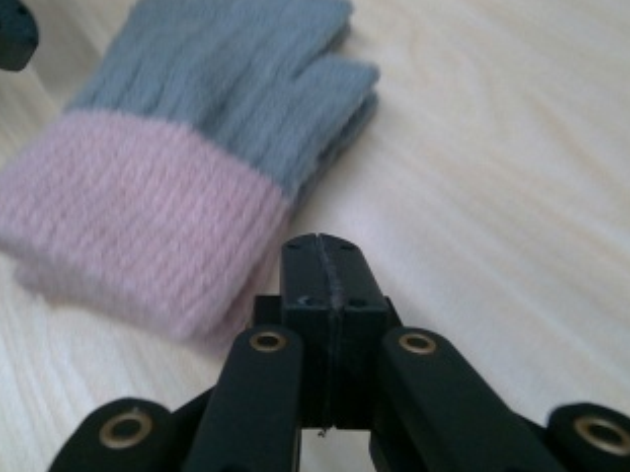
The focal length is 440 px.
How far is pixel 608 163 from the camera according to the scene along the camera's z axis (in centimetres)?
16.6

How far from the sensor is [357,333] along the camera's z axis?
0.249 feet

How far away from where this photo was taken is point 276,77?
172 mm

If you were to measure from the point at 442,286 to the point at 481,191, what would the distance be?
4.0 centimetres

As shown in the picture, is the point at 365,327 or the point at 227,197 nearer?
the point at 365,327

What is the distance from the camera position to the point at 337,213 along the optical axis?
158 millimetres

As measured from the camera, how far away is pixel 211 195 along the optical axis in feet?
0.452

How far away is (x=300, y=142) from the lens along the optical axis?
15.7 cm

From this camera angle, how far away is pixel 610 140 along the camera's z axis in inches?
6.71

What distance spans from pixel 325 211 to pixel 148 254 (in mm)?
63

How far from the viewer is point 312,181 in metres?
0.161

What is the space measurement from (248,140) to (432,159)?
0.068 m

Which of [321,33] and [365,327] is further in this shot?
[321,33]

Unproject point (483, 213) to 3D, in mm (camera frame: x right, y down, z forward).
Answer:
(57, -8, 157)

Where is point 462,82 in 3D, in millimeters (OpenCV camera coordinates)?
(59, -63, 185)

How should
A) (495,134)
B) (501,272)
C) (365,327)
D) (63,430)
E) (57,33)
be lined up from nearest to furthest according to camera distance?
1. (365,327)
2. (63,430)
3. (501,272)
4. (495,134)
5. (57,33)

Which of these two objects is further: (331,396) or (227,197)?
(227,197)

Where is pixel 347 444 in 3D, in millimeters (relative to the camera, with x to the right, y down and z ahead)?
(8, 53, 114)

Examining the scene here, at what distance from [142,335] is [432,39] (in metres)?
0.169

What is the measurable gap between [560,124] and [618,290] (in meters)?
0.066

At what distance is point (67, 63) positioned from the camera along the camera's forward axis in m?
0.195

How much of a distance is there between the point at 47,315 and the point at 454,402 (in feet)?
0.447

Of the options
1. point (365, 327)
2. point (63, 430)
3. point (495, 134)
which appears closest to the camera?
point (365, 327)
